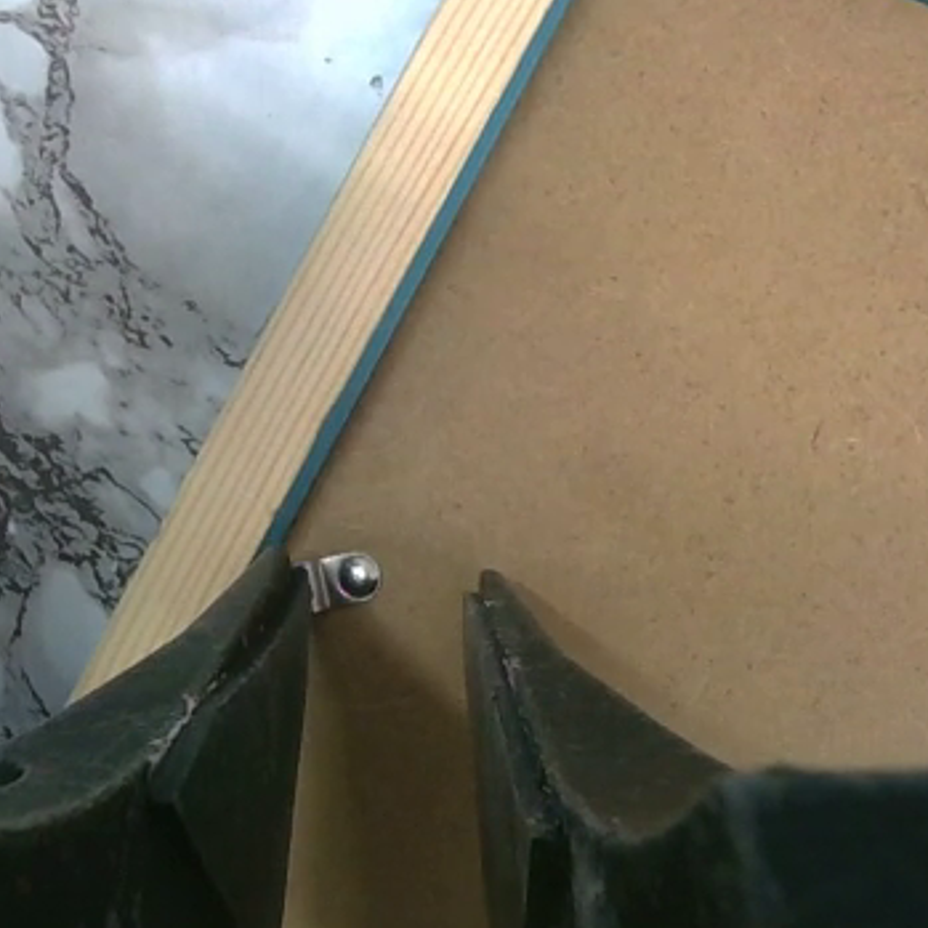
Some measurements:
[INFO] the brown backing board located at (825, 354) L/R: right
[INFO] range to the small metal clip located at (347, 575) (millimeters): 156
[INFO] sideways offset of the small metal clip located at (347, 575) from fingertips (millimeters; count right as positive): -6
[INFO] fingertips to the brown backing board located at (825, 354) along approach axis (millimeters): 25
